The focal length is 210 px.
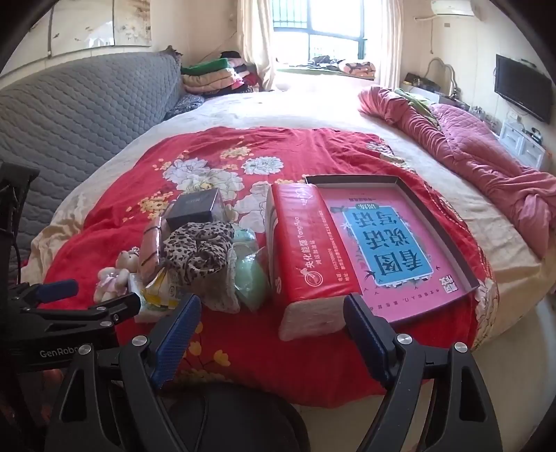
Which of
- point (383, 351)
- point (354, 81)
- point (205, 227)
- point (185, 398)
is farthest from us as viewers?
point (354, 81)

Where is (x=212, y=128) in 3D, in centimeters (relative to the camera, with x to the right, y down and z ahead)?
(-22.0, -39.4, 67.9)

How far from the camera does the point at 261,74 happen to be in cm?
202.3

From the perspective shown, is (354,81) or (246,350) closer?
(246,350)

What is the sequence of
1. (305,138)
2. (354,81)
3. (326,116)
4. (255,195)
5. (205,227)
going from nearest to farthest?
(205,227) < (255,195) < (305,138) < (326,116) < (354,81)

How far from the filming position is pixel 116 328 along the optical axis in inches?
8.53

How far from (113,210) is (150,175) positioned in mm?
166

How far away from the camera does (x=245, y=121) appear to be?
0.835 metres

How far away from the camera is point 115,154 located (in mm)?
745

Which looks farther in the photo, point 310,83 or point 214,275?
point 310,83

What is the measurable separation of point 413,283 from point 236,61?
2.590m

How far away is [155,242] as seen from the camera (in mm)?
259

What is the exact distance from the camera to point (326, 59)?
241.6cm

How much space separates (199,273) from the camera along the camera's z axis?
7.61 inches

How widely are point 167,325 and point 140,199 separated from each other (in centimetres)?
45.4

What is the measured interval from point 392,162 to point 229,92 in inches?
65.96

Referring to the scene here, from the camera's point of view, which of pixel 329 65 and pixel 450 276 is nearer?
pixel 450 276

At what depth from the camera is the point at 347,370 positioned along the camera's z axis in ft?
0.663

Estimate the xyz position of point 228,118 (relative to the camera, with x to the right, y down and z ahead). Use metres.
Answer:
(-0.216, -0.569, 0.896)

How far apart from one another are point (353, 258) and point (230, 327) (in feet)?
0.633

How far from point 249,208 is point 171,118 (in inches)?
47.48

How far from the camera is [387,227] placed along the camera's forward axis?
0.340 metres

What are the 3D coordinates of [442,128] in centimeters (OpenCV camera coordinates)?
(76.9, -50.0, 65.4)
